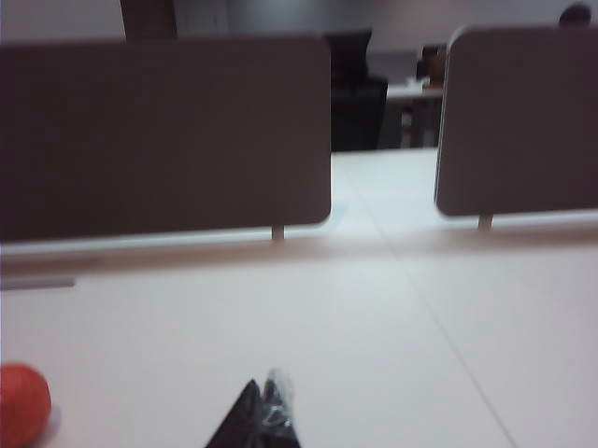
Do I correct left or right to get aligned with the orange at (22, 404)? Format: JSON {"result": "left"}
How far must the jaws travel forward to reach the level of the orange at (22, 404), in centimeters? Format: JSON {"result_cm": 16.1}
